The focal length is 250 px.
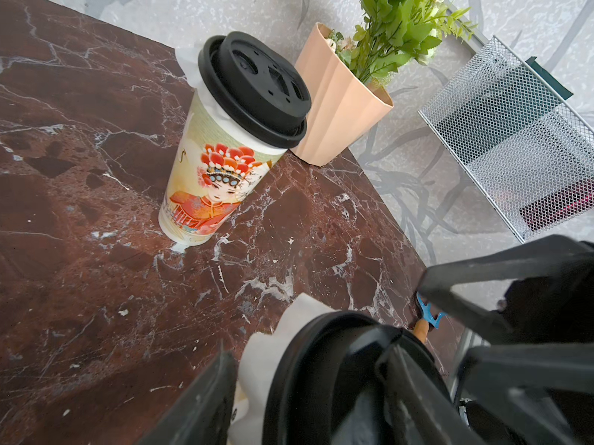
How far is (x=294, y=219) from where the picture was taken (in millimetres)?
416

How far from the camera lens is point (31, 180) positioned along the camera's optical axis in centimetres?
22.9

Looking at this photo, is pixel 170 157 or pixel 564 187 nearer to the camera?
pixel 170 157

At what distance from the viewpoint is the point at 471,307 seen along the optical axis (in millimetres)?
129

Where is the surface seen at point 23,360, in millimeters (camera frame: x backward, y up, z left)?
(-172, -84, 178)

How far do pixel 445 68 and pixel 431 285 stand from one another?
2.345 feet

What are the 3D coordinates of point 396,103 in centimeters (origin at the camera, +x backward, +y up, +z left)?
(-71.2, 32.4, -29.0)

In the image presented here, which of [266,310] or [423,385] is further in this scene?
[266,310]

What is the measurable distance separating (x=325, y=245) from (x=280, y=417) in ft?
1.174

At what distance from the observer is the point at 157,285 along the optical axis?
24.3cm

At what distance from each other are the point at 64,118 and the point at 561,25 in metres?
0.850

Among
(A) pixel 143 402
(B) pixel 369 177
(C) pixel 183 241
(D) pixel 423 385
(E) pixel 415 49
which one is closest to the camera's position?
(D) pixel 423 385

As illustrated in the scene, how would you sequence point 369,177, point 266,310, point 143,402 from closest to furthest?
1. point 143,402
2. point 266,310
3. point 369,177

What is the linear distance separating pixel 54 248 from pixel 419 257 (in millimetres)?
674

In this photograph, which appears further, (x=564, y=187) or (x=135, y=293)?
(x=564, y=187)

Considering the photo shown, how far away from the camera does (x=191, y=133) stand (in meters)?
0.193

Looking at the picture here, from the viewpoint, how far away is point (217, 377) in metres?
0.080

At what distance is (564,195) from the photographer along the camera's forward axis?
17.54 inches

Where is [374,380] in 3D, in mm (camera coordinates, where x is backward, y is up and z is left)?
(-89, -53, -28)

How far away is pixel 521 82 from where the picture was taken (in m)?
0.472

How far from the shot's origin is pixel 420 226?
2.299 ft

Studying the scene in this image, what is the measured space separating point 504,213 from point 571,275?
47.7 cm

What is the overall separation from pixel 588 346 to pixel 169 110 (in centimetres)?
45.3
